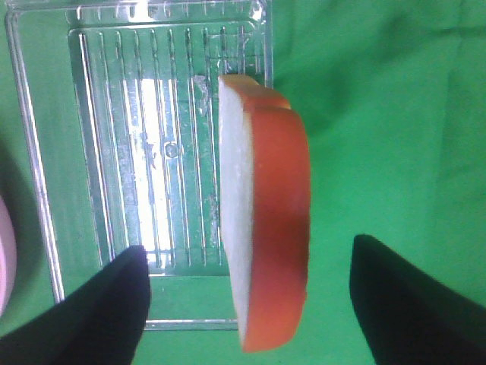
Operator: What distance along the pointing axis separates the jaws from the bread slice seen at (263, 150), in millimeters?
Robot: 16mm.
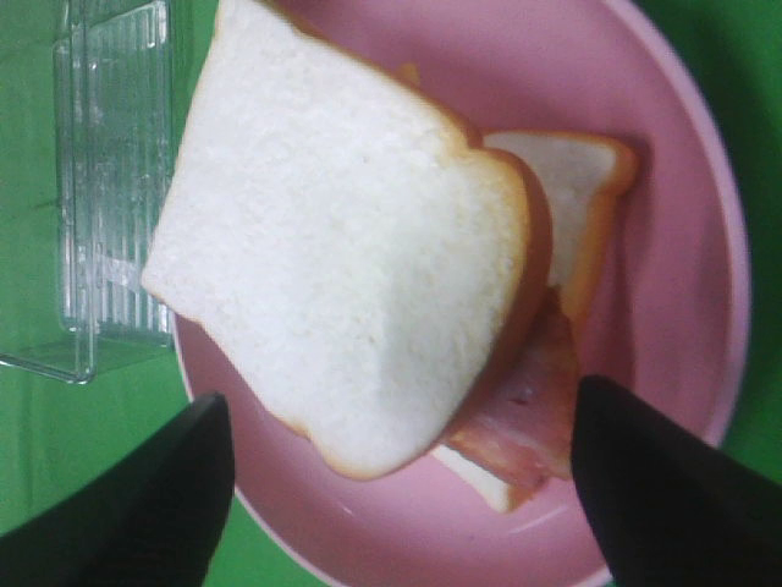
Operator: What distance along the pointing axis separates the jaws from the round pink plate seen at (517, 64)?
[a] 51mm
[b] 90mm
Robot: [b]
